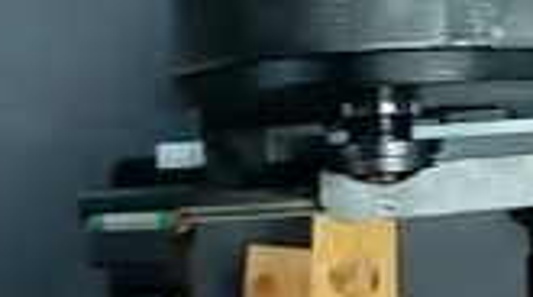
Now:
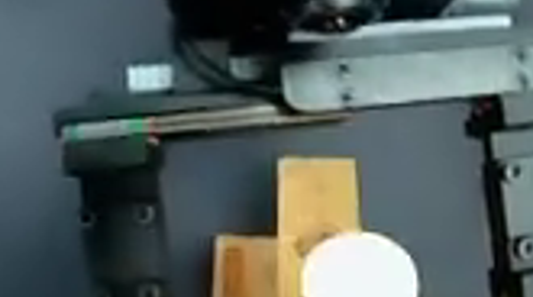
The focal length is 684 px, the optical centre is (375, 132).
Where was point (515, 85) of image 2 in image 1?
out of view
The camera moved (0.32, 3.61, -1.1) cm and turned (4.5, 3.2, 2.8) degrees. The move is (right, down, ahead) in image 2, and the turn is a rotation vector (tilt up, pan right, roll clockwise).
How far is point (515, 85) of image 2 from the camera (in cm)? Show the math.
Same point in image 1: out of view, so can't triangulate
Depth: about 16.7 cm
